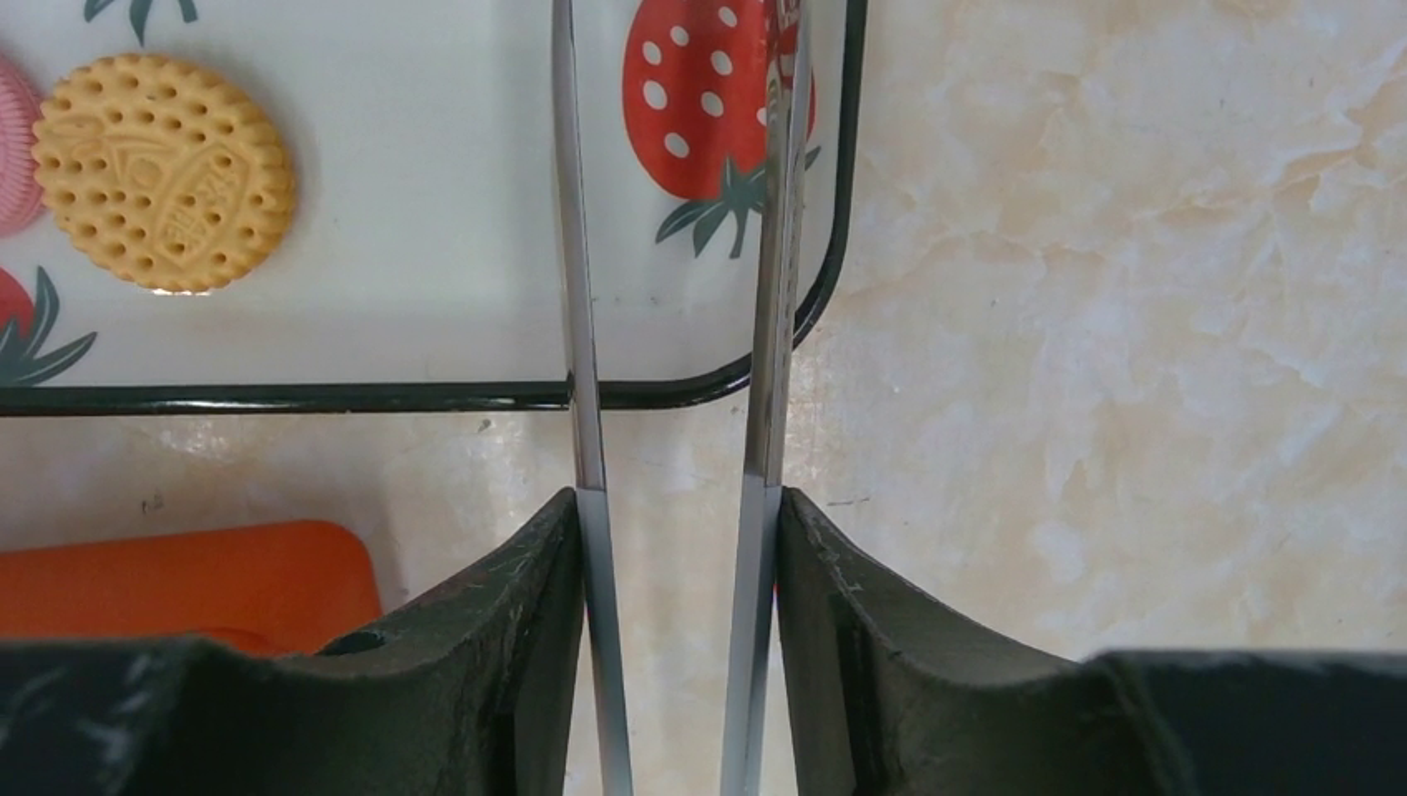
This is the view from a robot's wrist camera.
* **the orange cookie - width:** 49 mm
